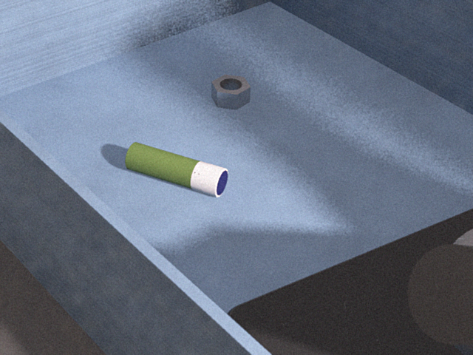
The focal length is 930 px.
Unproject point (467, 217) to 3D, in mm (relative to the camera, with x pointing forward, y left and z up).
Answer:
(431, -107, -19)

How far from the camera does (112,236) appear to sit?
32.3cm

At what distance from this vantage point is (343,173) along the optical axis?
46.9cm

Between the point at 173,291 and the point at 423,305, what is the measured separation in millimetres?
80

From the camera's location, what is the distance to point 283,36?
582 mm

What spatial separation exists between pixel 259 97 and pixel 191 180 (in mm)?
97

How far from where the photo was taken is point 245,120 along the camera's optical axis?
1.656 feet

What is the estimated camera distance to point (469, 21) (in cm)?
49.4

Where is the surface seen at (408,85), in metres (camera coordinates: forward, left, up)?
(0.539, -0.100, 0.053)

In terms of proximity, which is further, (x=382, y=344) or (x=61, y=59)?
(x=61, y=59)

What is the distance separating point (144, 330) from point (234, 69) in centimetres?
24.7

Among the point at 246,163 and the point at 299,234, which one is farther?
the point at 246,163

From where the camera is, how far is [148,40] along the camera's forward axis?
56.6 centimetres

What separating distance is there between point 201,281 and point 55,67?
0.620 ft

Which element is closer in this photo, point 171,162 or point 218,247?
point 218,247

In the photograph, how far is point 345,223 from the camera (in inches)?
17.22

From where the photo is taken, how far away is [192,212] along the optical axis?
440 millimetres

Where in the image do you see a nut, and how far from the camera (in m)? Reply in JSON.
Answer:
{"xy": [230, 92], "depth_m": 0.508}
